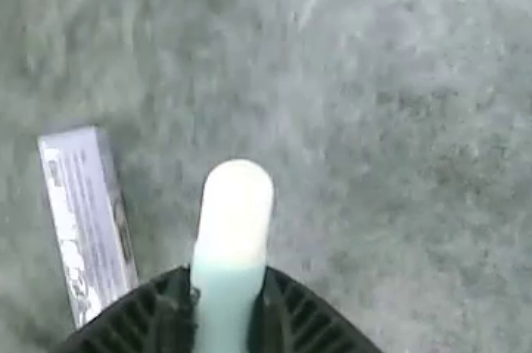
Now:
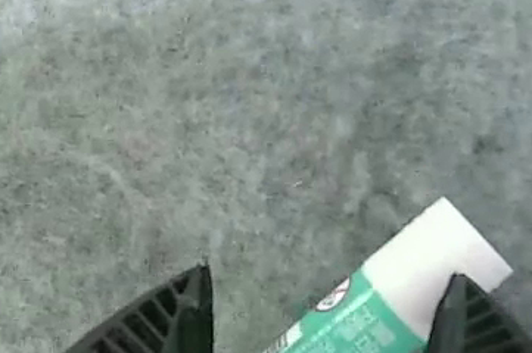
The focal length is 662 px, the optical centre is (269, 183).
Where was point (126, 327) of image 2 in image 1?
on the gripper
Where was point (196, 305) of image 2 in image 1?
on the gripper
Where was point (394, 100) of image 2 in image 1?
out of view
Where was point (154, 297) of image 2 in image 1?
on the gripper
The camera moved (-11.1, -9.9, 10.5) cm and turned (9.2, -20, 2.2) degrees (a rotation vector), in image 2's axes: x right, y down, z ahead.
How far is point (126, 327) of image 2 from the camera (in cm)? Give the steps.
Same point in image 1: it moves with the camera, so can't triangulate
Depth ≈ 11.5 cm
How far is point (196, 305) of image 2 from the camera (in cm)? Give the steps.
Same point in image 1: it moves with the camera, so can't triangulate
Depth ≈ 12.4 cm
